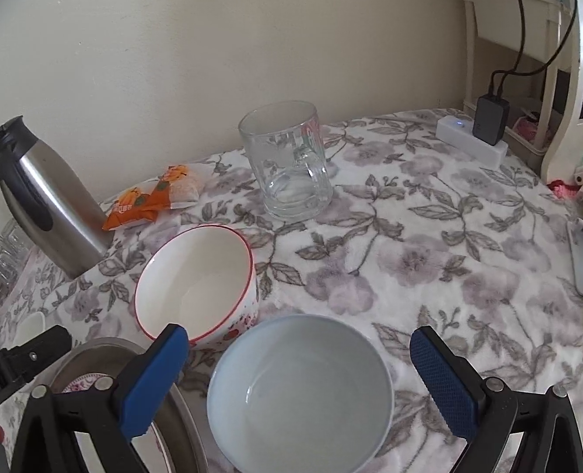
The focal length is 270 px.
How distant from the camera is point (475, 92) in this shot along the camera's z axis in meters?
0.412

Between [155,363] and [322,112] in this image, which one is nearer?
[155,363]

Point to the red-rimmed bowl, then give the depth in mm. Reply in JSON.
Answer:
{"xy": [196, 280], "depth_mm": 271}

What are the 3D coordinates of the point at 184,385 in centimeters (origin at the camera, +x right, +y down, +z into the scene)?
(-9.6, 13.2, 20.0)

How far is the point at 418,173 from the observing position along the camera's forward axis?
31.5 centimetres

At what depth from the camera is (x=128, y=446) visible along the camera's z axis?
4.0 cm

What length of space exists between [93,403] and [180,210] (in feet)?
1.096

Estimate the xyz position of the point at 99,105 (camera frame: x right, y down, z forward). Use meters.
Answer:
(-0.362, -0.252, 0.365)

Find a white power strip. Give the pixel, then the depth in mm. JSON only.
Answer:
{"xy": [467, 140], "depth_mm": 314}

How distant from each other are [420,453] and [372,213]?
238mm

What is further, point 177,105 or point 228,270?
point 177,105

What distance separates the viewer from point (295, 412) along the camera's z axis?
15.8 centimetres

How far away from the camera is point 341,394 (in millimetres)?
156

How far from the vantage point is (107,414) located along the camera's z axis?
48 mm

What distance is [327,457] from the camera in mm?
124

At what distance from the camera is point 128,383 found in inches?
2.47

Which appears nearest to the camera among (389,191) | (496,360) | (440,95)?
(496,360)

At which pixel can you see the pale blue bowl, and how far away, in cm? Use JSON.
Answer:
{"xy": [301, 403], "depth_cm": 16.0}

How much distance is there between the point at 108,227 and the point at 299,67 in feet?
1.348

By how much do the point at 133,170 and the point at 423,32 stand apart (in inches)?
25.18

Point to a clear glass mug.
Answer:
[288,162]
